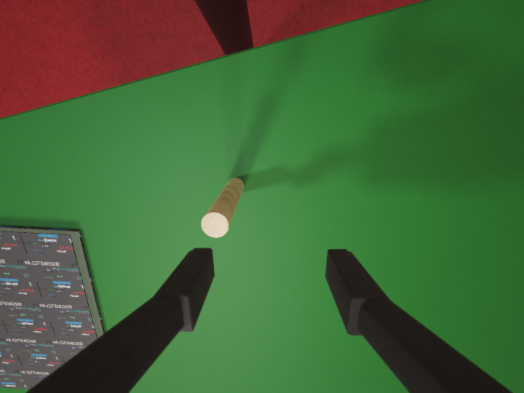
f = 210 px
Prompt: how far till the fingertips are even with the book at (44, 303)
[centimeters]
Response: 10.5 cm

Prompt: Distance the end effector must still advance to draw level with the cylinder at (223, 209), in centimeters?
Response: 3.5 cm

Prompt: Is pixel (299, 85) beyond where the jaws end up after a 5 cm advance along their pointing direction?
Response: yes

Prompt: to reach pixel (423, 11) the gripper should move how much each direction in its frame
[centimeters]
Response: right by 11.8 cm, up by 15.0 cm, forward by 11.5 cm

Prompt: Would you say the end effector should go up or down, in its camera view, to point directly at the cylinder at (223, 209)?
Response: up

